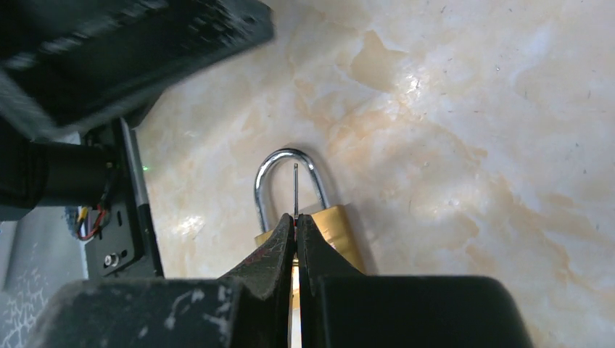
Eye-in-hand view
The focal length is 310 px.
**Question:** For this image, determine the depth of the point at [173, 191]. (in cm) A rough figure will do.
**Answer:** Roughly 28 cm.

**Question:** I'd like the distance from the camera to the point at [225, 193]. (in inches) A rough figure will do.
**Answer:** I'd say 10 in.

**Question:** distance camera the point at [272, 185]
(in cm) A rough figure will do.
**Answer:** It's roughly 22 cm from the lens.

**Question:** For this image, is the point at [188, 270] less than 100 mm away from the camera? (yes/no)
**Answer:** No.

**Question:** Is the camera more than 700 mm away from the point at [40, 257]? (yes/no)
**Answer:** No.

